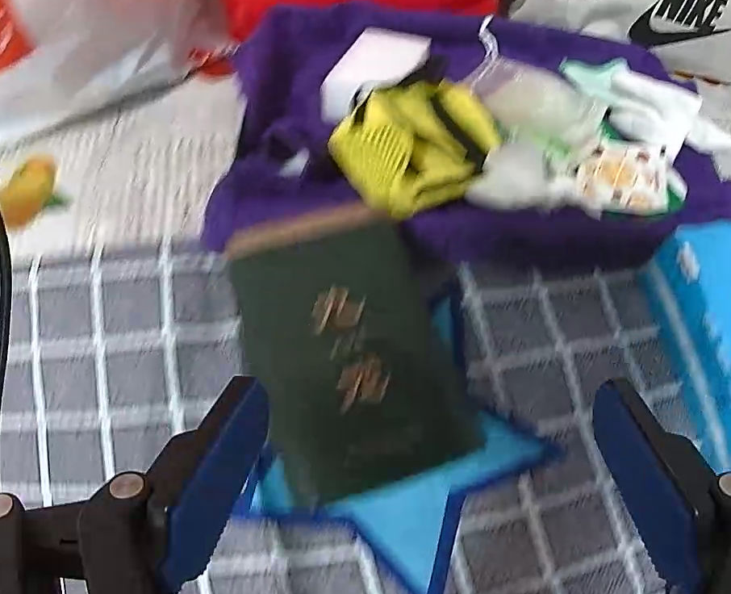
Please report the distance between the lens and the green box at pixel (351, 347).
19.2 cm

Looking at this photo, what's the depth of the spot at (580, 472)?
22.9 cm

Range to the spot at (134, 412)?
23.2 cm

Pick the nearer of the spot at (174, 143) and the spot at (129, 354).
the spot at (129, 354)

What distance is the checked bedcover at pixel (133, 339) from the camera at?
24.3 cm

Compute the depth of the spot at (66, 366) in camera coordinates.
23.5 cm

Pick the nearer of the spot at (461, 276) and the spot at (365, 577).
the spot at (365, 577)

